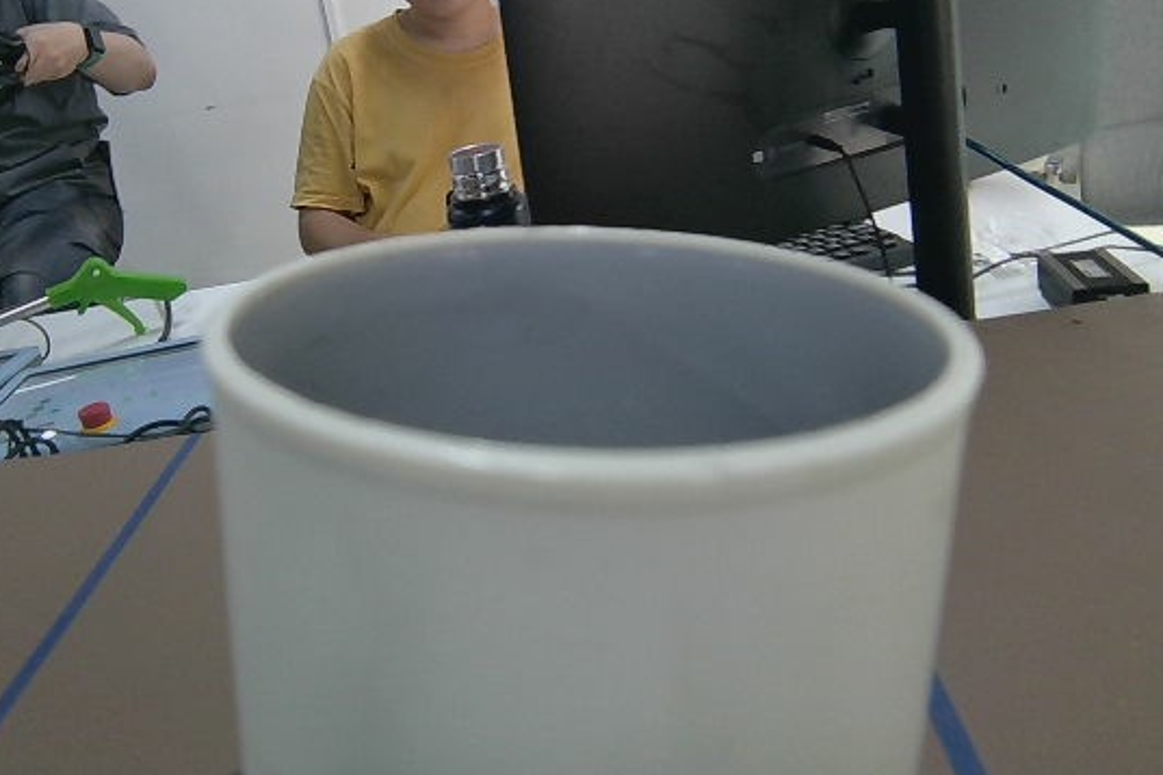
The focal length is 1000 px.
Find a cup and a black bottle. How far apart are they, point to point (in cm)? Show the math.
Cup: pixel (587, 501), depth: about 8.0 cm
Black bottle: pixel (481, 198), depth: about 83.7 cm
Gap across the image: about 7.0 cm
Depth gap = 83.7 - 8.0 = 75.7 cm
Distance = sqrt(gap across the image^2 + depth gap^2) = sqrt(7.0^2 + 75.7^2) = 76.0 cm
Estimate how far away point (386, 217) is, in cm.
163.2
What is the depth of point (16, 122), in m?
1.755
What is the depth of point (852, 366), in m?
0.127
